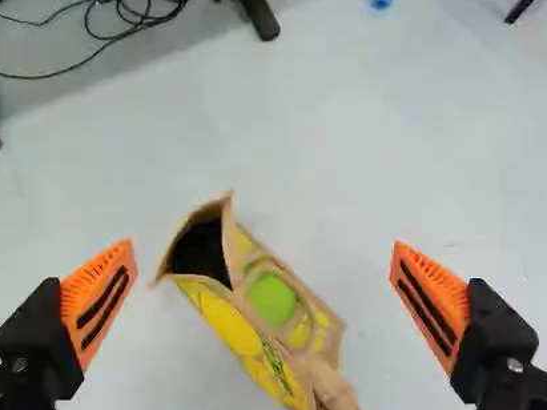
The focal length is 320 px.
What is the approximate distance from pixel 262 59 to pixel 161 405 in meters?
0.959

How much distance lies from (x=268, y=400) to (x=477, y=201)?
74.9 centimetres

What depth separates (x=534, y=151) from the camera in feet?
3.117

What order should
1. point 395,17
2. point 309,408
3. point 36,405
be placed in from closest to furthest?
1. point 36,405
2. point 309,408
3. point 395,17

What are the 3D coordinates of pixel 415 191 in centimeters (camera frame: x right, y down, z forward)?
(39.6, -3.9, 89.6)

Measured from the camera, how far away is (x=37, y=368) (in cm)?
10.7

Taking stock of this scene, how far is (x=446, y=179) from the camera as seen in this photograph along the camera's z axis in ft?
2.987

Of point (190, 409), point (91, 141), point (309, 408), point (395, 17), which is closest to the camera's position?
point (309, 408)

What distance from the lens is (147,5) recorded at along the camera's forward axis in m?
0.988

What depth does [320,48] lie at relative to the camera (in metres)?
0.984

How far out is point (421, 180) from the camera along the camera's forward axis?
90.5 centimetres

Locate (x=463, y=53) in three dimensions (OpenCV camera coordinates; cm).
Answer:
(61.7, -48.9, 101.2)

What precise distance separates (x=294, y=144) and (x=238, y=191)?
20.9 cm

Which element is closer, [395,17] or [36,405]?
[36,405]

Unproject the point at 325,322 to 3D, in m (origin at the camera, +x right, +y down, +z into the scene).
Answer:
(0.117, 0.265, 0.744)

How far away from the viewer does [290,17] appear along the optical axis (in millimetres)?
1005

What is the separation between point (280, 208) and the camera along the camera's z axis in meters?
0.864

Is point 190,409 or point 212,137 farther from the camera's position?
point 212,137

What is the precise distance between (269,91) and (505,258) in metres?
0.794

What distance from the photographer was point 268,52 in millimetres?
971

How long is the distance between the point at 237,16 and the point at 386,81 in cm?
52.2

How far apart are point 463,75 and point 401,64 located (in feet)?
0.660

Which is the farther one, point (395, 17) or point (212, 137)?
point (395, 17)
